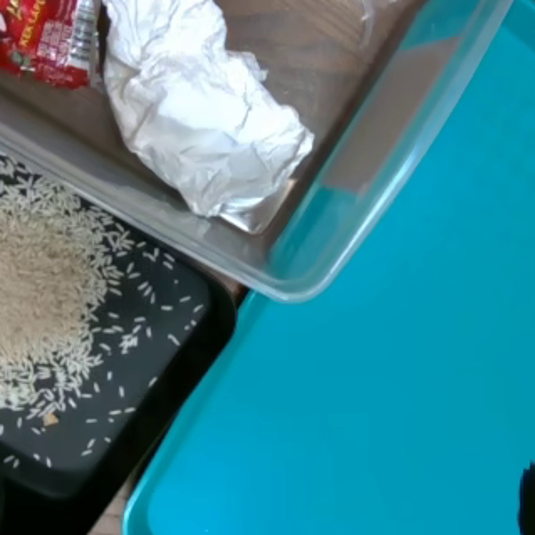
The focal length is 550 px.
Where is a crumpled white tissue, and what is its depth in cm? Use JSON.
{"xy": [200, 108], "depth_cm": 24.9}
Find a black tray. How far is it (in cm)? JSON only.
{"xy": [165, 346], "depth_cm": 32.3}
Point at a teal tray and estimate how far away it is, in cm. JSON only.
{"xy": [497, 319], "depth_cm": 35.9}
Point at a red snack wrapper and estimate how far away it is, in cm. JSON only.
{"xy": [31, 24], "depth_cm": 25.7}
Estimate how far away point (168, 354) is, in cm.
32.4
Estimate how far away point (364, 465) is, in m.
0.37
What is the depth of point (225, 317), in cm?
31.5
